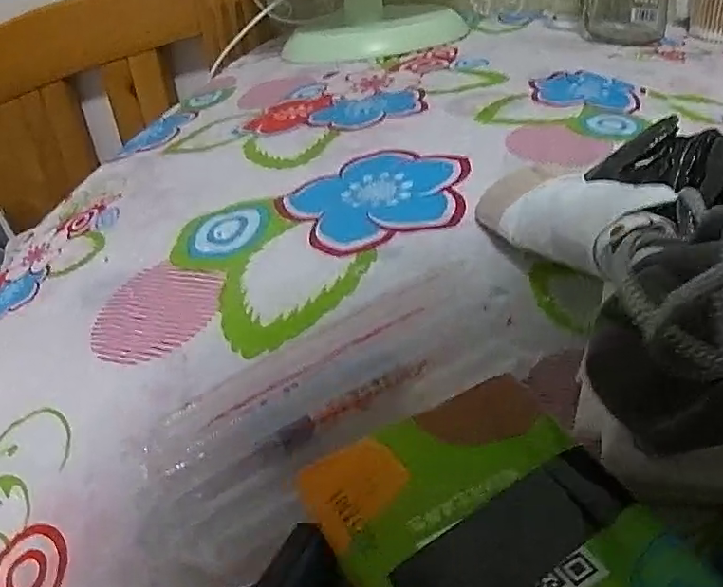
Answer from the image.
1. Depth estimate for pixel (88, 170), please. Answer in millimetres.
The depth is 782 millimetres.
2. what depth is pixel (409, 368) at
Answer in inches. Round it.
Approximately 6 inches.
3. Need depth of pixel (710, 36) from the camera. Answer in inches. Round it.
Roughly 18 inches from the viewpoint.
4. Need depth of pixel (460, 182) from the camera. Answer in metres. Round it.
0.25 metres or so.
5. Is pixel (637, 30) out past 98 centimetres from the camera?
No
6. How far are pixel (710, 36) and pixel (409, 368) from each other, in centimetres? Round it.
53 centimetres
